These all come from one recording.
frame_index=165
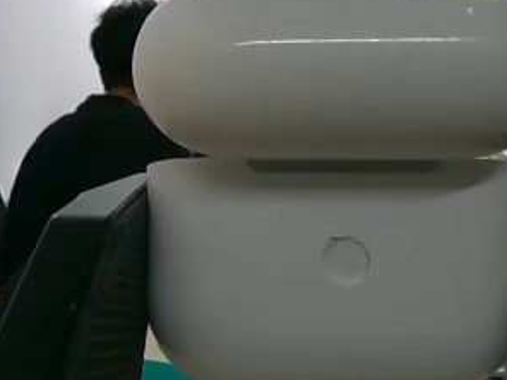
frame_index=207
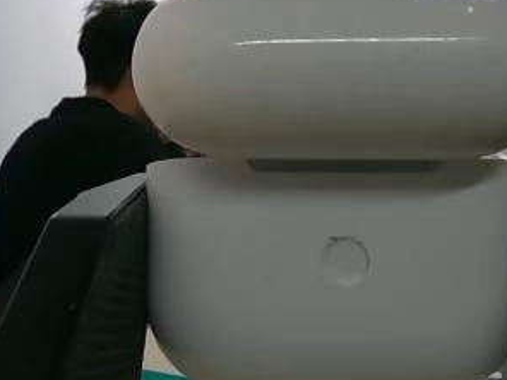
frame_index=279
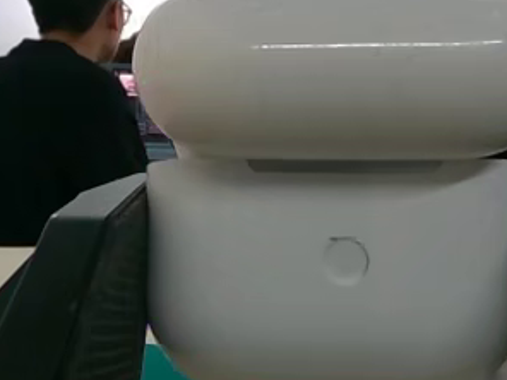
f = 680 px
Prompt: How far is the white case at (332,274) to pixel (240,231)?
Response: 1.3 cm

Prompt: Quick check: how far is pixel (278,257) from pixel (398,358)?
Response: 2.0 cm

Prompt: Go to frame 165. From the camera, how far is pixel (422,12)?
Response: 7.7 cm

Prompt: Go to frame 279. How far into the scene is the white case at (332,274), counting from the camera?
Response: 8.6 cm

